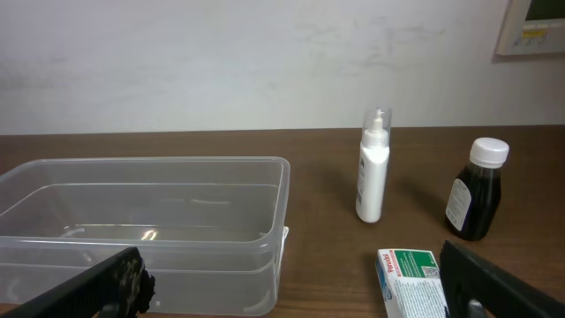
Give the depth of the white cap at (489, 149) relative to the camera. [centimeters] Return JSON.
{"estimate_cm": 27.4}
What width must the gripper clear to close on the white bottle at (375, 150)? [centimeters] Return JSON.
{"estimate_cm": 2.8}
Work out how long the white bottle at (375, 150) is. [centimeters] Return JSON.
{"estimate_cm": 13.6}
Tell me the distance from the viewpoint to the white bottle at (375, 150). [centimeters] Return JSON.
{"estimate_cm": 30.8}
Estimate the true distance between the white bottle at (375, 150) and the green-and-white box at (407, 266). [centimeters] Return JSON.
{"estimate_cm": 11.8}
